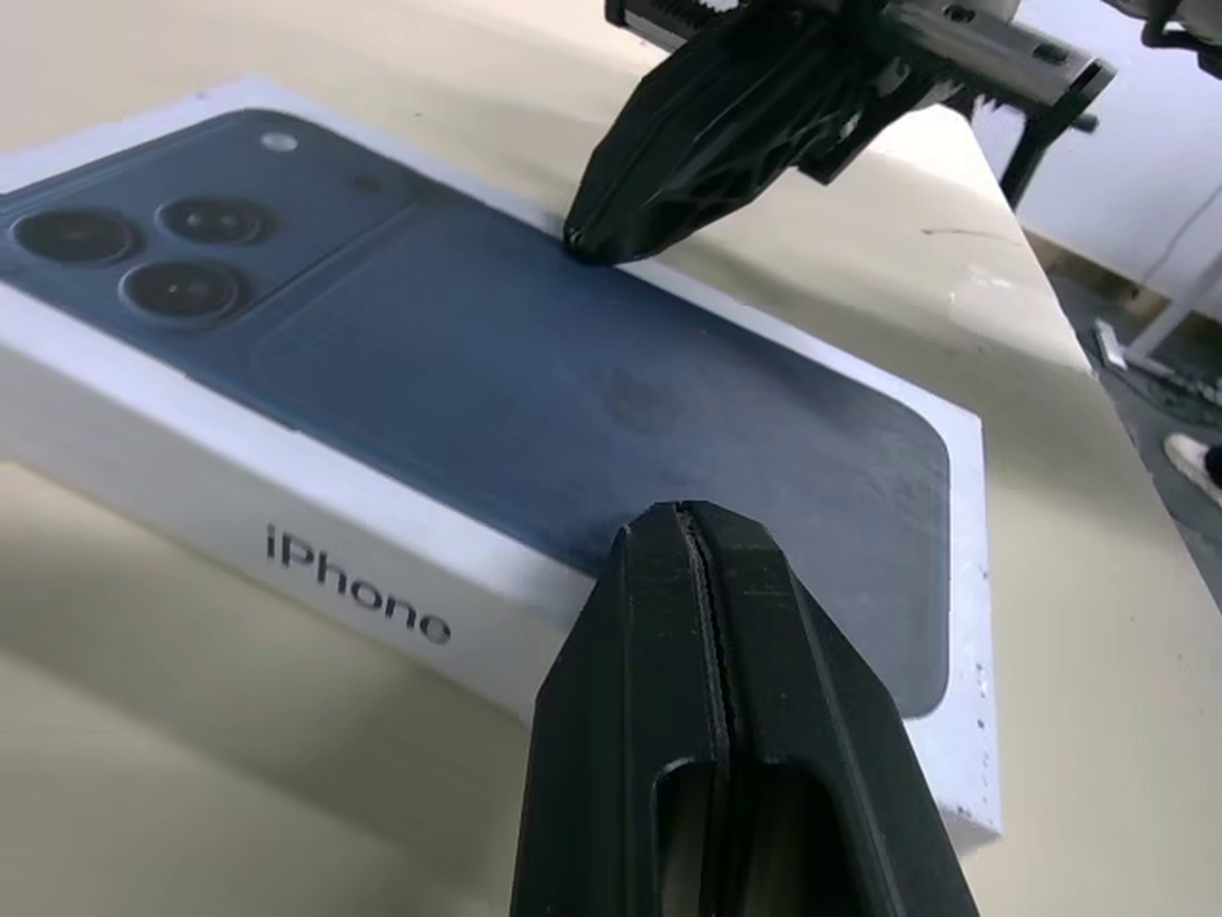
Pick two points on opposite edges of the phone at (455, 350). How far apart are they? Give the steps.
Real size ~ 15.9 cm
Edge pixels: (76, 170), (947, 584)
Apparent size = sqrt((947 - 76)**2 + (584 - 170)**2) = 964 px
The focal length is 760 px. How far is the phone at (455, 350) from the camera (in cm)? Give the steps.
Depth = focal length * real size / apparent size = 760 * 15.9 / 964 = 12.5 cm
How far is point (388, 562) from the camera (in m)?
0.10
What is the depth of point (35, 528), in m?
0.10
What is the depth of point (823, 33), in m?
0.16
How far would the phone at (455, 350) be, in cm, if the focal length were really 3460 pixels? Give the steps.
Depth = focal length * real size / apparent size = 3460 * 15.9 / 964 = 57.1 cm
